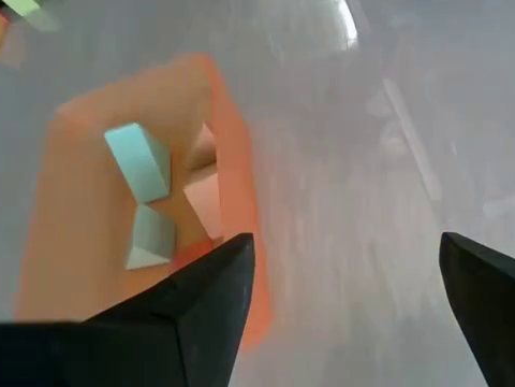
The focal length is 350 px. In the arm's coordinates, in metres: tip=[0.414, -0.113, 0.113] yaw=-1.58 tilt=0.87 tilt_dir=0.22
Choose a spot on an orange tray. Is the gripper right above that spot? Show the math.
Orange tray: at (86, 237)
Where the gripper would land: (375, 311)
Offset right in the picture ≈ -0.186 m
Offset up in the picture ≈ 0.049 m
Picture right, in the arm's axes = (cos(yaw), sin(yaw)) = (cos(-1.58), sin(-1.58)) = (-0.009, -1.000)
Picture up, in the arm's axes = (-sin(yaw), cos(yaw)) = (1.000, -0.009)
Move = offset right * picture right + offset up * picture up = -0.186 * (-0.009, -1.000) + 0.049 * (1.000, -0.009) = (0.051, 0.186) m
Goal = tip + move = (0.414, -0.113) + (0.051, 0.186) = (0.465, 0.073) m
Length of the move = sqrt(0.051^2 + 0.186^2) = 0.193 m
Lined up (within 0.02 m)? 0.193 >= 0.02, so no
